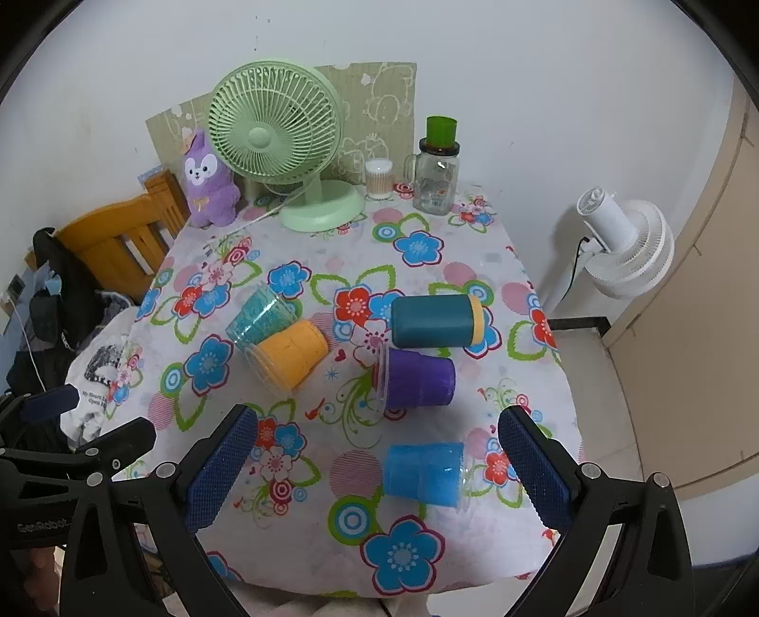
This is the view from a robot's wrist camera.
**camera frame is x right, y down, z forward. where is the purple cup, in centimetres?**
(3.4, 5.4, 28.0)

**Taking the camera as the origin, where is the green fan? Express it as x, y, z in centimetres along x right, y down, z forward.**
(-13.3, -26.8, 29.4)

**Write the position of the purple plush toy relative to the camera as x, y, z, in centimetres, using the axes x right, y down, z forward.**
(-34.0, -26.9, 48.9)

